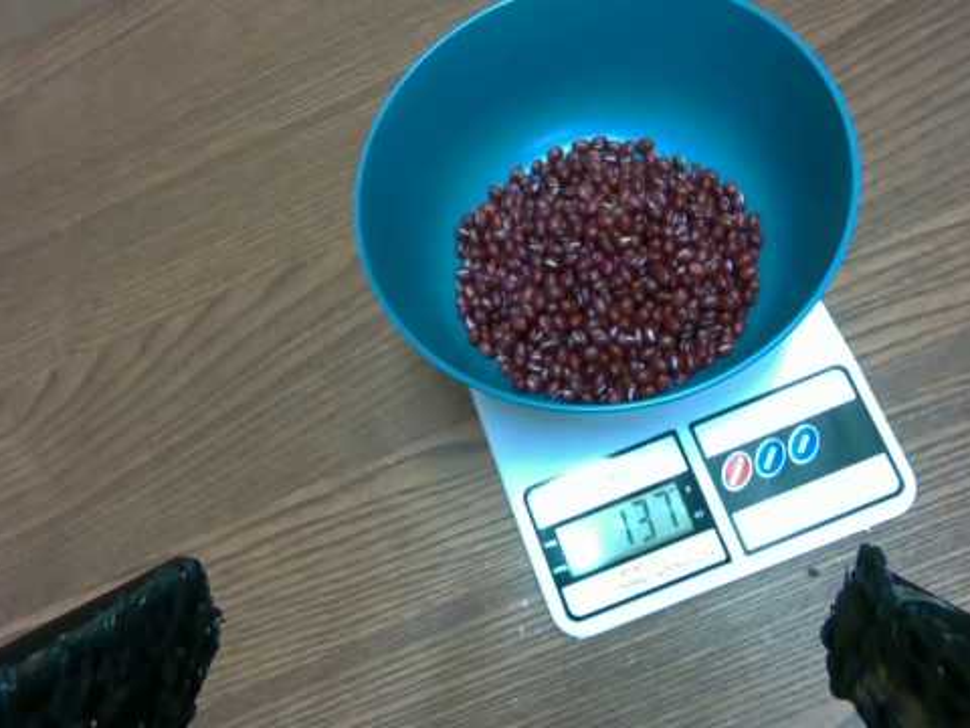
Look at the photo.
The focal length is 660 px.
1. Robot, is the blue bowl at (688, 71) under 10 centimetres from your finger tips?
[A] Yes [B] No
[B] No
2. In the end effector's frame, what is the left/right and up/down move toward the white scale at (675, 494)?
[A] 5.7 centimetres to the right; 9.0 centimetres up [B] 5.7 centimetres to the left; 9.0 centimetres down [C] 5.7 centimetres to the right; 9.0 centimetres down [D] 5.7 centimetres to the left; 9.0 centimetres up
[C] 5.7 centimetres to the right; 9.0 centimetres down
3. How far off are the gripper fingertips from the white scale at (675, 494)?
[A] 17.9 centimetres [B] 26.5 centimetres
[A] 17.9 centimetres
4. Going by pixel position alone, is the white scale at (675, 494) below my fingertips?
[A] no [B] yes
[A] no
